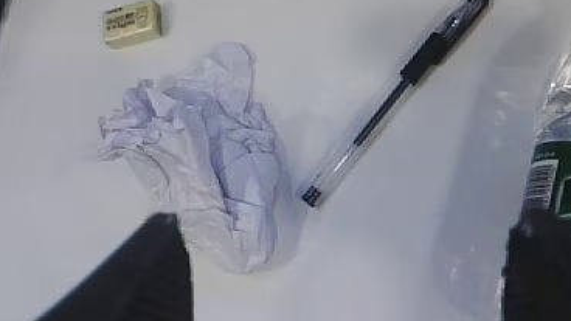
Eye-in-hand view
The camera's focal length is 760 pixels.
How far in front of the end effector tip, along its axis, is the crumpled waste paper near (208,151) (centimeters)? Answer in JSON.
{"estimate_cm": 21.7}
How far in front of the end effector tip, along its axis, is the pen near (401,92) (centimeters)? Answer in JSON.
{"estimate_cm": 26.0}
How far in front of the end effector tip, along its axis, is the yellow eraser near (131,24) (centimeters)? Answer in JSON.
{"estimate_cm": 32.7}
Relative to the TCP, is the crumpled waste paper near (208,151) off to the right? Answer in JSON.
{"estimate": false}
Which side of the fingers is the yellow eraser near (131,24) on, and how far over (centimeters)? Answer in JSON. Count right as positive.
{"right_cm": -11.9}
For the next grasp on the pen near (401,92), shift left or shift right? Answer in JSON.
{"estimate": "right"}
